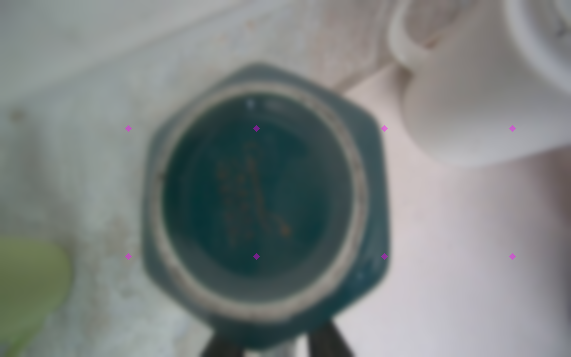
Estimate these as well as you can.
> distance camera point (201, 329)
roughly 6.0 inches
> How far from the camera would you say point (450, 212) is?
roughly 5.3 inches
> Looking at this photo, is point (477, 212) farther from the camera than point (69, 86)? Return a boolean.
false
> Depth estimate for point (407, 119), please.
roughly 5.7 inches
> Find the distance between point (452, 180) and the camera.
roughly 5.4 inches
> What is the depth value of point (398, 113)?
roughly 5.8 inches
